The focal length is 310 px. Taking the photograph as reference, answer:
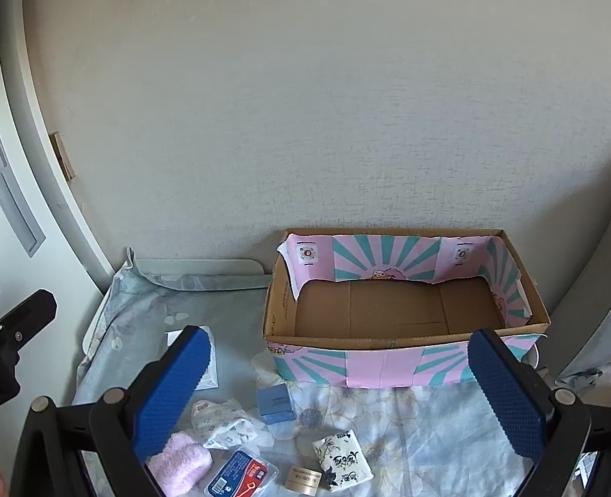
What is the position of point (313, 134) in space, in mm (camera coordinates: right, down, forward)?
(7, -129, 334)

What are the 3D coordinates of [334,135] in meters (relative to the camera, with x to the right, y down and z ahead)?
(0.031, -0.128, 0.332)

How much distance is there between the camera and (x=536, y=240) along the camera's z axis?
396 millimetres

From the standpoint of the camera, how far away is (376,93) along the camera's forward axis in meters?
0.292

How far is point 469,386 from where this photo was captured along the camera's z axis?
0.316 metres

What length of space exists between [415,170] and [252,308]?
30.2 cm

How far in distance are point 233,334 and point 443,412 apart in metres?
0.299

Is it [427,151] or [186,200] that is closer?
[427,151]

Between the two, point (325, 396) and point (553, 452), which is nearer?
point (553, 452)

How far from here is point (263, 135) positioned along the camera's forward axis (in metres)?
0.339

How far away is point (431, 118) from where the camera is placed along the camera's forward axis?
0.303 m

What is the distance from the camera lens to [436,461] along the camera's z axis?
256 mm

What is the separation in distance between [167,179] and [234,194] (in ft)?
0.328

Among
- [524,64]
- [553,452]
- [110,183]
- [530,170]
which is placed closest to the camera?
[553,452]

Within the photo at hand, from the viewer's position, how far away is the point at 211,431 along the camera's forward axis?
0.277m

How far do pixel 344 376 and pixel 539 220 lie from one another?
371mm

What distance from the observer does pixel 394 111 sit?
0.304 meters

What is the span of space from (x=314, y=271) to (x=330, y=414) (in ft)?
0.677

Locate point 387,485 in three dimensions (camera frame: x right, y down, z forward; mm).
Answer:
(79, 254, 247)

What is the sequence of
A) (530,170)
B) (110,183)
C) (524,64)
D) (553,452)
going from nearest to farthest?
1. (553,452)
2. (524,64)
3. (530,170)
4. (110,183)

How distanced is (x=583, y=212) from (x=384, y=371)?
1.370ft

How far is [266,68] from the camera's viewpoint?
0.285 m
